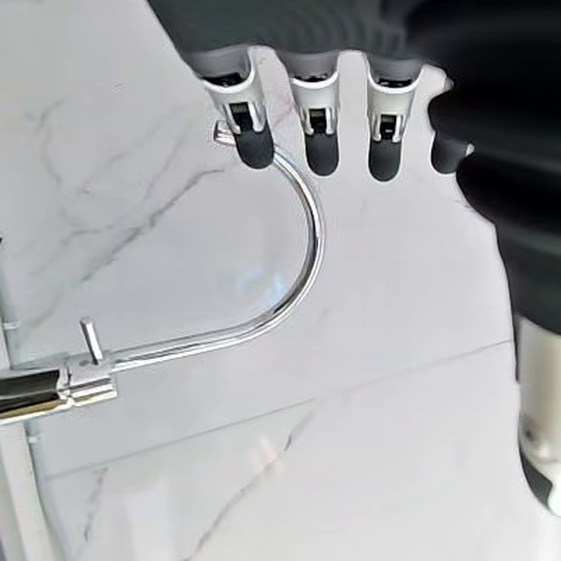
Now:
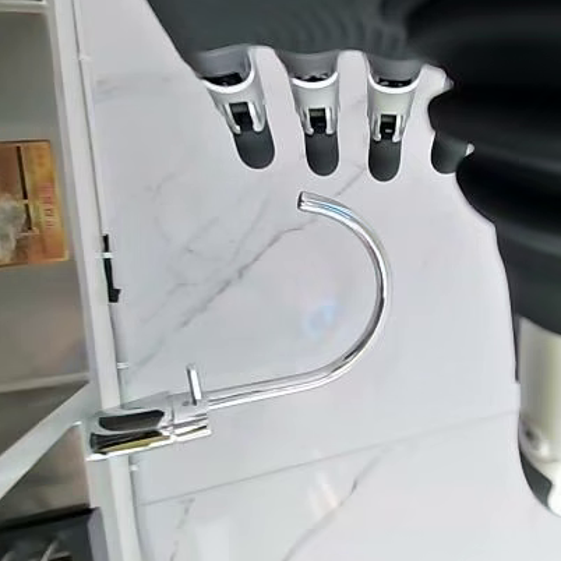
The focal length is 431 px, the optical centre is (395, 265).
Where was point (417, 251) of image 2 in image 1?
[354, 200]
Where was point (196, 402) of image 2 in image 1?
[96, 361]
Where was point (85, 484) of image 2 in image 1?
out of view
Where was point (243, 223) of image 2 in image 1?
[152, 163]
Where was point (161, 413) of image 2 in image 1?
[55, 375]
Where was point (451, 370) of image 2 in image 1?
[389, 323]
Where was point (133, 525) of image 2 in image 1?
[36, 500]
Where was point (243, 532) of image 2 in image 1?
[167, 499]
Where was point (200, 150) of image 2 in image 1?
[94, 73]
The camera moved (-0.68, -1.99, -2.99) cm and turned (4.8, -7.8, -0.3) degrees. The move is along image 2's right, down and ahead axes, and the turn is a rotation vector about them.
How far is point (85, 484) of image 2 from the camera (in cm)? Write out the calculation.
Match in image 1: out of view, so can't triangulate
Depth by eye ~ 35.4 cm
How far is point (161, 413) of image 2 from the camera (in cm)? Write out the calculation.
Match in image 1: (55, 375)
Lens distortion: small
With the camera's turn undone = (55, 375) rotated by (-4.8, 7.8, 0.3) degrees = (134, 401)
Shift in x = 134 - 161 = -27 px
Pixels from centre = 134 - 395 = -261 px
Depth = (focal length * move right - pixels from centre * move ahead) / shift = (431 * (-0.68) - (-261) * (-2.99)) / (-27) = (-293.08 - 780.39) / (-27) = -1073.47 / (-27) = 39.8 cm
